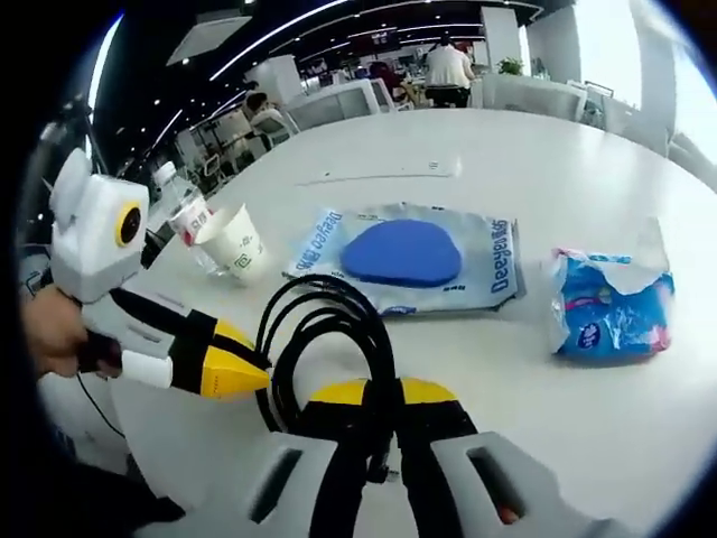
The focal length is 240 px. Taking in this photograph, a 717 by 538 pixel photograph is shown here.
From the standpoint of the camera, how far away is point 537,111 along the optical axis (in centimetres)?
61.6

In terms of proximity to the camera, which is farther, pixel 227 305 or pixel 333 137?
pixel 333 137

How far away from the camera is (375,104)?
0.838 meters

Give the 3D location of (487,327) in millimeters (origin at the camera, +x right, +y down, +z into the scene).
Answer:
(83, 41, 165)

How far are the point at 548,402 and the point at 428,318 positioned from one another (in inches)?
4.56

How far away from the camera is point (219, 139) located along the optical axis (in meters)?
3.469

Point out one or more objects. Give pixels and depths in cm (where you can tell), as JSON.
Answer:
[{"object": "plastic bottle", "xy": [179, 191]}, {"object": "long pale strip", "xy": [380, 174], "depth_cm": 37.7}, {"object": "crumpled blue-and-white packet", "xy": [611, 316]}, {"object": "counter", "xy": [538, 168], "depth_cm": 30.5}]

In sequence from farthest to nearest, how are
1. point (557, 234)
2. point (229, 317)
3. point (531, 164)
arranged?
point (531, 164) > point (229, 317) > point (557, 234)

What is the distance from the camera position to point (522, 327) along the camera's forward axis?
156mm

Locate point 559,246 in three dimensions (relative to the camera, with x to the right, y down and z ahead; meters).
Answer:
(0.190, -0.029, 0.196)

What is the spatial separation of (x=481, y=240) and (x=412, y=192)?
0.142m

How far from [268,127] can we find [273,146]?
346 mm

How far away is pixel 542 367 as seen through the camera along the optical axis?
132 millimetres

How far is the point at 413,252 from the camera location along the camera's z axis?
21.6 centimetres

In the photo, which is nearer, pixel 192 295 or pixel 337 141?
pixel 192 295

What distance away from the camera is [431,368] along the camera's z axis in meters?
0.156

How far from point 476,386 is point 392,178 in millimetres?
317

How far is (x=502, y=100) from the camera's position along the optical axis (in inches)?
25.34
